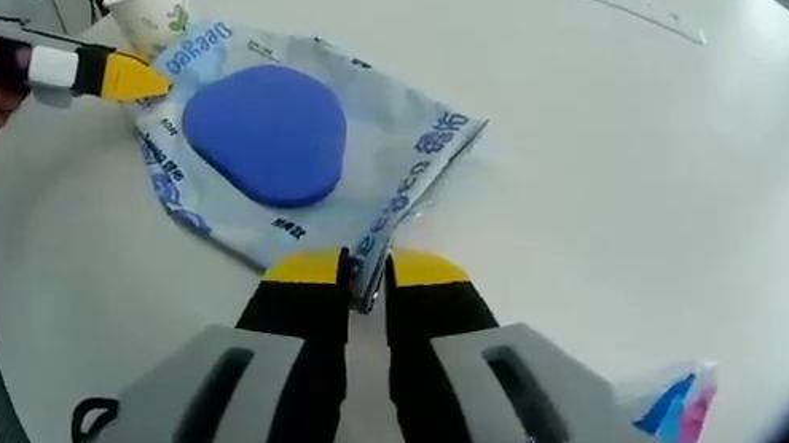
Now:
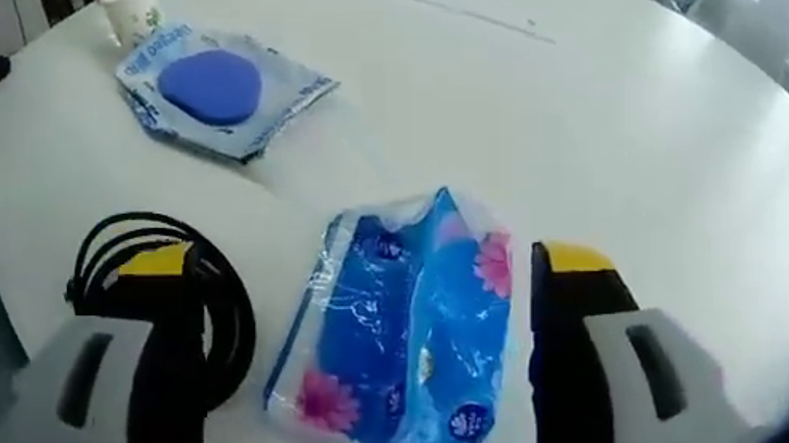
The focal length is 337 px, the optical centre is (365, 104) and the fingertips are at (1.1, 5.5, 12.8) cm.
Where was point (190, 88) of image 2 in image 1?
[232, 135]
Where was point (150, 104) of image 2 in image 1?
[169, 160]
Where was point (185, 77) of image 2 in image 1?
[224, 113]
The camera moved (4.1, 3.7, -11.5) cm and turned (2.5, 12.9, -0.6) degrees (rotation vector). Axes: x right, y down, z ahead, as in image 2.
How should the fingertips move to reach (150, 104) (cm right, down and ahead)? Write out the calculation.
Match in image 1: (169, 160)
Lens distortion: too large to triangulate
Depth: about 25.1 cm
Right of the camera: about -18.8 cm
Down from the camera: about 0.0 cm
Offset = (right, down, depth) - fingertips = (-18.8, 0.0, 25.1) - (1.1, 5.5, 12.8) = (-19.9, -5.5, 12.3) cm
Between the fingers? no
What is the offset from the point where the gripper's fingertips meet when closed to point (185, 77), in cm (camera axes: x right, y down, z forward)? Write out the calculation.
Match in image 1: (224, 113)
Lens distortion: too large to triangulate
Depth: about 27.5 cm
Right of the camera: about -16.4 cm
Down from the camera: about -2.5 cm
Offset = (right, down, depth) - fingertips = (-16.4, -2.5, 27.5) - (1.1, 5.5, 12.8) = (-17.5, -8.0, 14.7) cm
Between the fingers? no
